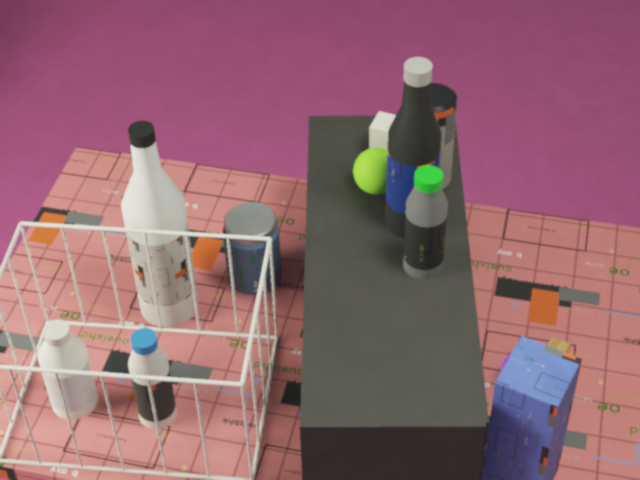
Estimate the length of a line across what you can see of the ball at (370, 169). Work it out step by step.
True span: about 5.2 cm
Opposite edges: (370, 149), (370, 192)
Span in the image = 192 - 149 = 43 px
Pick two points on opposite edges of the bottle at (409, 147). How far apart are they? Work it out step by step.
True span: about 5.8 cm
Opposite edges: (388, 146), (440, 149)
Span in the image = sqrt((440 - 388)^2 + (149 - 146)^2) = 52 px
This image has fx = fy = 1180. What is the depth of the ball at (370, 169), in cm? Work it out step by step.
Depth = focal length * true span / span in the image = 1180 * 5.2 / 43 = 142.7 cm
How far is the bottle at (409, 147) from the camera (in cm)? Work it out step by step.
Depth = focal length * true span / span in the image = 1180 * 5.8 / 52 = 131.6 cm
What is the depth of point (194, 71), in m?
3.300
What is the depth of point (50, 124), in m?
3.146
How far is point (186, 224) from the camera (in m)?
1.449
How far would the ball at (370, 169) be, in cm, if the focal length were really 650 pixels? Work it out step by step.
Depth = focal length * true span / span in the image = 650 * 5.2 / 43 = 78.6 cm
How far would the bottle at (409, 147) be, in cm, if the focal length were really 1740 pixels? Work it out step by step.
Depth = focal length * true span / span in the image = 1740 * 5.8 / 52 = 194.1 cm
